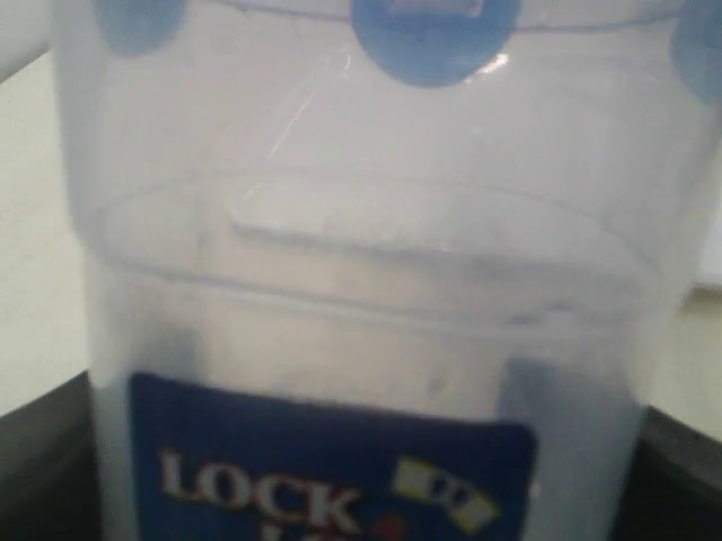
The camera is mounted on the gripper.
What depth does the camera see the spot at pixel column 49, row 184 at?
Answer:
The spot at pixel column 49, row 184 sits 31.6 cm from the camera.
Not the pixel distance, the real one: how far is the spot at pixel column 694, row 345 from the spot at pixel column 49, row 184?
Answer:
The segment joining the spot at pixel column 694, row 345 and the spot at pixel column 49, row 184 has a length of 32.3 cm.
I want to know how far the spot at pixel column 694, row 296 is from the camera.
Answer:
From the viewpoint of this photo, the spot at pixel column 694, row 296 is 21.3 cm away.
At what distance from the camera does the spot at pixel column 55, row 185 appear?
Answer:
Seen from the camera, the spot at pixel column 55, row 185 lies at a depth of 31.4 cm.
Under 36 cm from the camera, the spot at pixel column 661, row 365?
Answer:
Yes
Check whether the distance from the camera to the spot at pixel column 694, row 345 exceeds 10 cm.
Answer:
Yes
